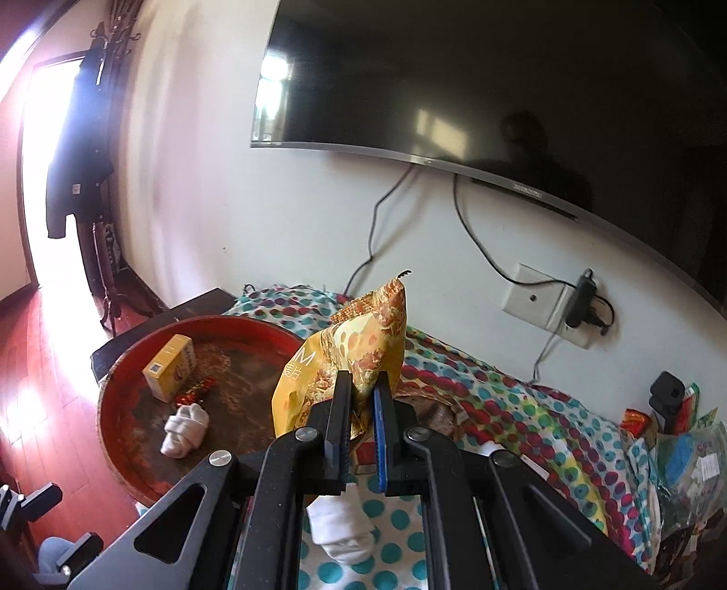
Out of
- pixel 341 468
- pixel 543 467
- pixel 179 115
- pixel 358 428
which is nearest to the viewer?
pixel 341 468

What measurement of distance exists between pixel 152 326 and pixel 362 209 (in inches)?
24.55

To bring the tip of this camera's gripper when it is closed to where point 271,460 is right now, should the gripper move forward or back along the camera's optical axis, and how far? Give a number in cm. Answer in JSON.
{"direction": "back", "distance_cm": 6.9}

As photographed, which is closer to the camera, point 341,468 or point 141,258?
point 341,468

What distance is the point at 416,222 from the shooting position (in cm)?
44.9

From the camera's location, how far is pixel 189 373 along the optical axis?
34.3 cm

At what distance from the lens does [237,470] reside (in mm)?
61

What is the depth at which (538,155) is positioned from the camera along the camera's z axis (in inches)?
9.28

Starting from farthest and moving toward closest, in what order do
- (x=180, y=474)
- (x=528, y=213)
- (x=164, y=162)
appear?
(x=164, y=162) → (x=528, y=213) → (x=180, y=474)

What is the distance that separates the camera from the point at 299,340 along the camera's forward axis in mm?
402

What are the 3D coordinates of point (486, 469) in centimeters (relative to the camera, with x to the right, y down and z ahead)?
(3.3, 4.3, 6.1)

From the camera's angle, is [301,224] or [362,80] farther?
[301,224]

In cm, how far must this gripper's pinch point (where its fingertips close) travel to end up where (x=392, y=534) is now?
21.0

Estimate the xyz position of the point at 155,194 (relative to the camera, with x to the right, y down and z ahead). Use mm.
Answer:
(-942, -517, 935)

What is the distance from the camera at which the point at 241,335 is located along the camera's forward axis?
0.425 meters

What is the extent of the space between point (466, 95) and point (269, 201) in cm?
49.0

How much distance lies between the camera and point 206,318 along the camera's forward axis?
0.402 meters

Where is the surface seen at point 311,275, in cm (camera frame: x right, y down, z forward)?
(-11.3, -7.4, 61.4)

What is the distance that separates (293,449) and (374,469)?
0.819ft

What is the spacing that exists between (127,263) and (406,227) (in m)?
2.195

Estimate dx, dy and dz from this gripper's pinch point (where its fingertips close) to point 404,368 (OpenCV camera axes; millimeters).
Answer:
(67, 61, 315)

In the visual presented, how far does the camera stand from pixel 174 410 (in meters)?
0.286

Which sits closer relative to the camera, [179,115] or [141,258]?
[179,115]

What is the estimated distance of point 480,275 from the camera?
42.6cm

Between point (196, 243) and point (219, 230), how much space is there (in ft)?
0.624

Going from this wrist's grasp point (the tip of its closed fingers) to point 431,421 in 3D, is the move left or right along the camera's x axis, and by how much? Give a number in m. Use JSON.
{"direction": "right", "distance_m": 0.079}

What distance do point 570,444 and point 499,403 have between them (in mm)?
153
